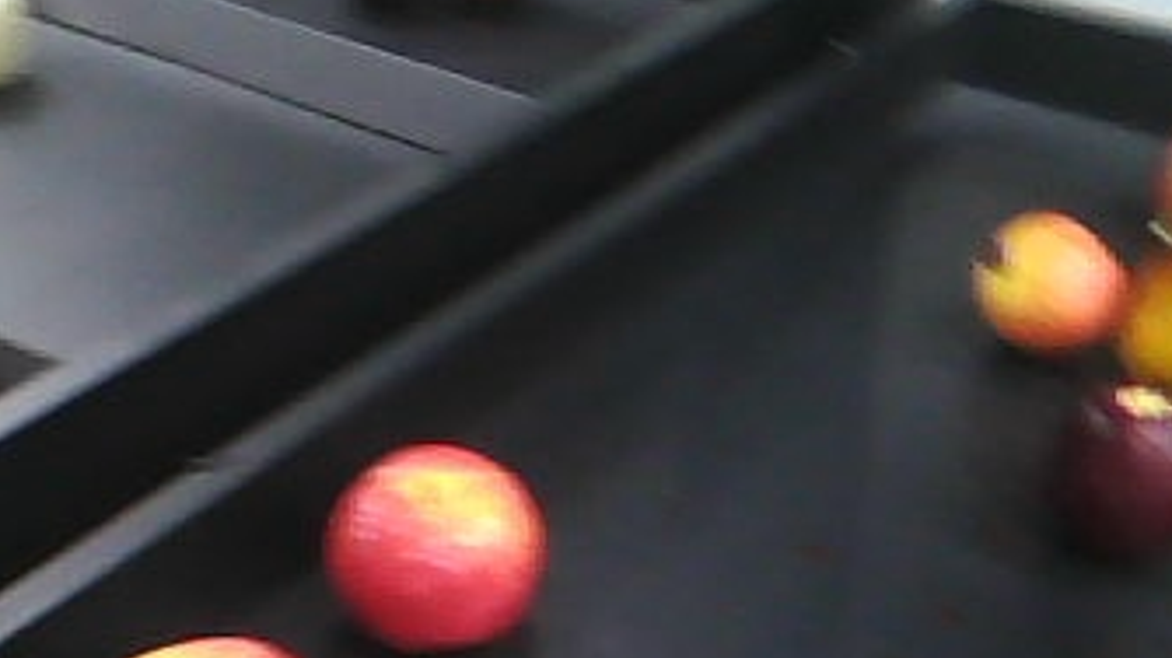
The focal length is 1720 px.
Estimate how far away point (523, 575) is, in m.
0.78
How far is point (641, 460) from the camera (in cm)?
94.5
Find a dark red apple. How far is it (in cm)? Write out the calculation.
Pixel: (1131, 467)
Edges: (1133, 383), (1133, 558)
Apparent size = 558 - 383 = 175 px
Real size ~ 8.4 cm
Distance = focal length * real size / apparent size = 1720 * 8.4 / 175 = 82.6 cm
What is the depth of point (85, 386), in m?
0.84
